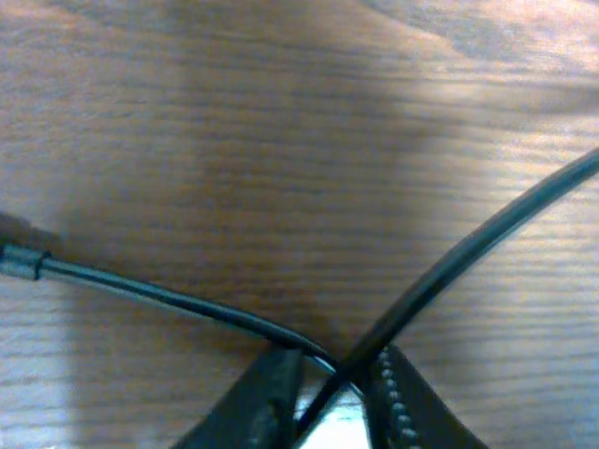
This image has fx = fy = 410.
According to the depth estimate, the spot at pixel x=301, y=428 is 9.7 cm from the camera.
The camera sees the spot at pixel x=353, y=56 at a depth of 9.6 cm.
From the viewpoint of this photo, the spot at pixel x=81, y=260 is 9.0 cm away.
